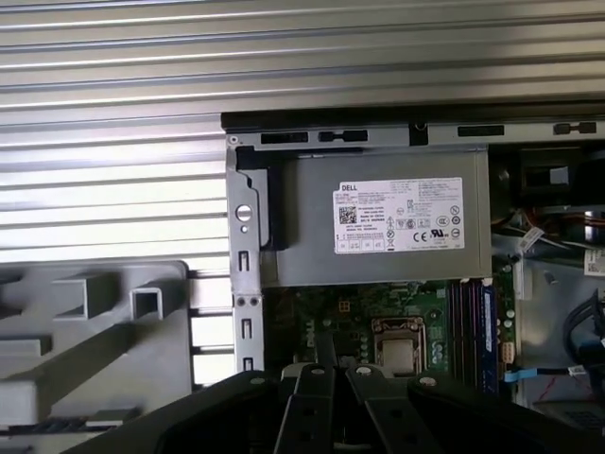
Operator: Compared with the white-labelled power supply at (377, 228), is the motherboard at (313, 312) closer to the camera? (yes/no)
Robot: no
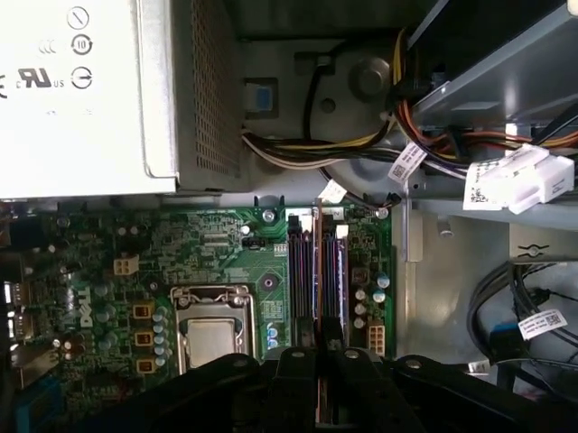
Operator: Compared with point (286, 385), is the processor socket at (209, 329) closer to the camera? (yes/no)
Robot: no
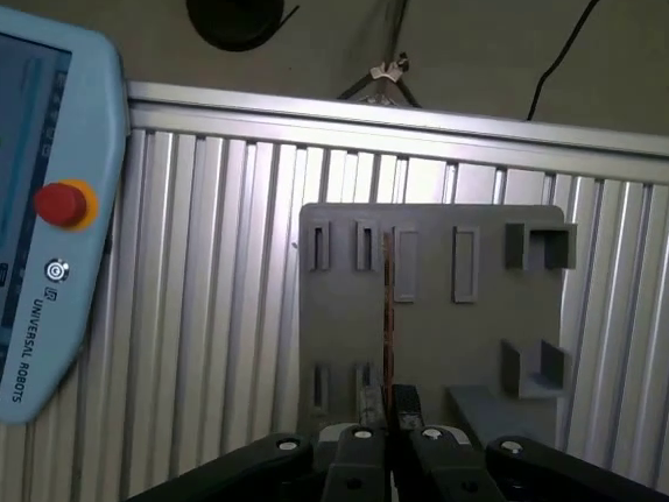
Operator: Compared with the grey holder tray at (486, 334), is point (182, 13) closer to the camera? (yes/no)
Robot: no
